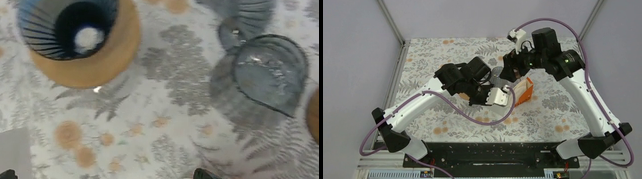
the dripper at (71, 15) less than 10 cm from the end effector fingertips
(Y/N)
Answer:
N
